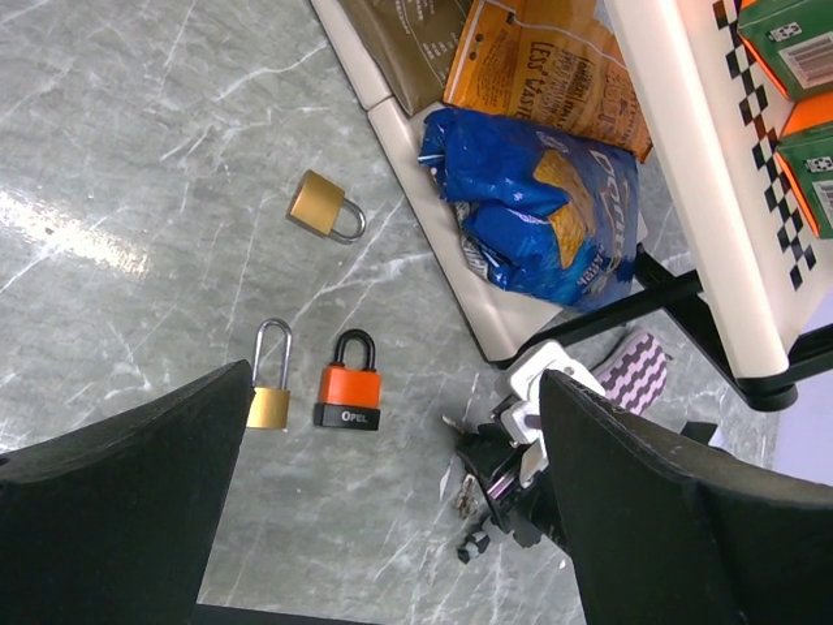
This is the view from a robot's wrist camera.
1. To get the blue bag at 551,220 more centred, should the arm rotate the camera a bit right?
Yes.
2. Moving your eyes upward from the bottom of the picture, which do you hit first: the brass padlock at 316,205 or the orange padlock at 352,391?
The orange padlock.
